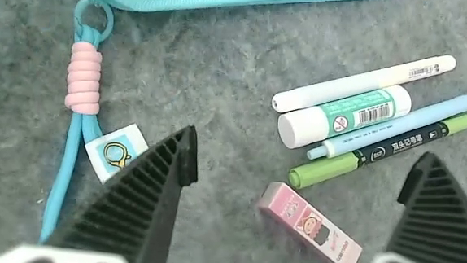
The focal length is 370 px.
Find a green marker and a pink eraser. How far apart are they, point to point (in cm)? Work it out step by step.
Green marker: pixel (380, 149), depth ≈ 21.9 cm
Pink eraser: pixel (307, 228), depth ≈ 19.0 cm
Offset across the image ≈ 6.1 cm
Depth offset = 21.9 - 19.0 = 2.9 cm
Total distance = √(offset across the image² + depth offset²) = √(6.1² + 2.9²) = 6.8 cm
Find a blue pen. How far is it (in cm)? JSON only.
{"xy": [396, 124], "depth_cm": 22.5}
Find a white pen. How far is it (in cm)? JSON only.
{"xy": [364, 83], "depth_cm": 22.4}
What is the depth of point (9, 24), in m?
0.183
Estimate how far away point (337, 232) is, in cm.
19.7
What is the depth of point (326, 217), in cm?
20.6
